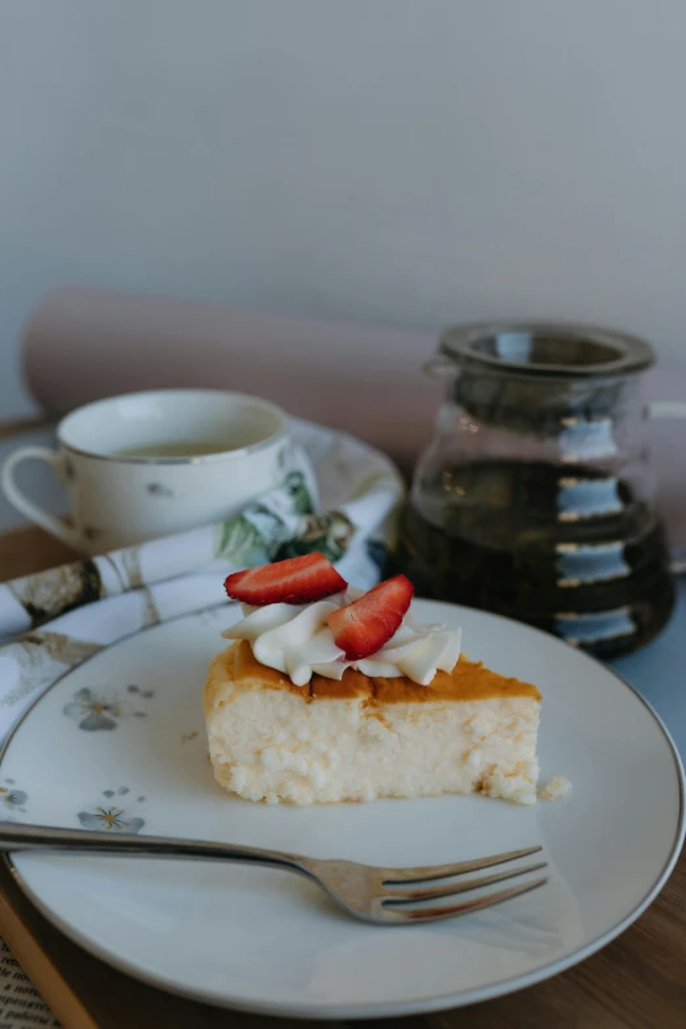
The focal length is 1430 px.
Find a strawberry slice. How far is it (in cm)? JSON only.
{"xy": [287, 581], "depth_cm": 44.3}
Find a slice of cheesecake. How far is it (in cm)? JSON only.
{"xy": [369, 732], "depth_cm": 42.4}
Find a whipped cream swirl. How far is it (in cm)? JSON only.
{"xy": [322, 655], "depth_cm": 42.3}
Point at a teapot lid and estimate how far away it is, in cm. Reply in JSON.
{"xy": [547, 348], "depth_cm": 53.5}
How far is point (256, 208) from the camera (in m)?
0.802
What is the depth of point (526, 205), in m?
0.659
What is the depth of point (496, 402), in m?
0.514
